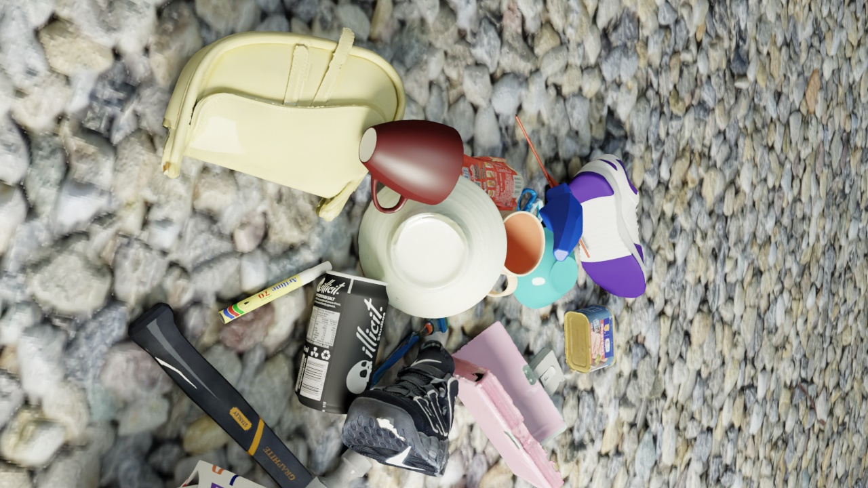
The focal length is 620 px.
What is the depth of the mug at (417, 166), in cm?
64.9
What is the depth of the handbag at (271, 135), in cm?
63.6
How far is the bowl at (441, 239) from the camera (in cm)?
70.7
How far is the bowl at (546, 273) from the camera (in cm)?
89.3
